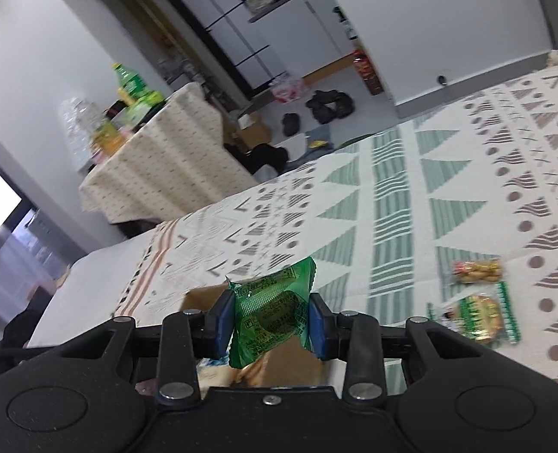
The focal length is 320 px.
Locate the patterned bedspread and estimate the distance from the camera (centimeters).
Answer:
[478,179], 34.6 centimeters

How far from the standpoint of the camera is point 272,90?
98.84 inches

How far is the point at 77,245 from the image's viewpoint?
1.778m

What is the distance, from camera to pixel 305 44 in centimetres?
235.5

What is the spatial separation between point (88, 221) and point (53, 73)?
0.985 metres

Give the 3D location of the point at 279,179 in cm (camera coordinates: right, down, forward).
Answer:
(0.2, -10.0, 67.3)

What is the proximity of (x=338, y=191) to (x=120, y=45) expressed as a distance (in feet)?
5.756

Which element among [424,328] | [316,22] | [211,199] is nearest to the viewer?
[424,328]

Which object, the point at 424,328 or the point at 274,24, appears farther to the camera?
the point at 274,24

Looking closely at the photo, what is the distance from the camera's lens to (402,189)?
428 millimetres

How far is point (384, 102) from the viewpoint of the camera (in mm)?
1624

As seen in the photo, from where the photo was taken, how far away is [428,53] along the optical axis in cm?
117.9

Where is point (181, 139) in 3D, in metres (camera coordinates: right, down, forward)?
(-0.307, -0.272, 0.954)

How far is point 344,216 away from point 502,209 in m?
0.232

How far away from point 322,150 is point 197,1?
7.744ft

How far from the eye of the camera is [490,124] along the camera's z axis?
38.4 cm

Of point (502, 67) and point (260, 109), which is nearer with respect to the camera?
point (502, 67)

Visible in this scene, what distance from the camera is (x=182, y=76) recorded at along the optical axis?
2.797 meters
